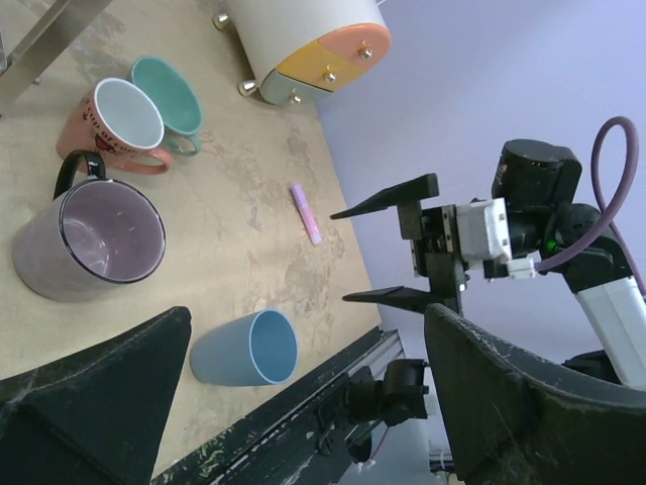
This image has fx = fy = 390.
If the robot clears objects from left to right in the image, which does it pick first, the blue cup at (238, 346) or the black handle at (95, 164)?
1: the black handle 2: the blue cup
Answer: 1
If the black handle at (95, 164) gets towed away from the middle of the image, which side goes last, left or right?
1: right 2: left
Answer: 1
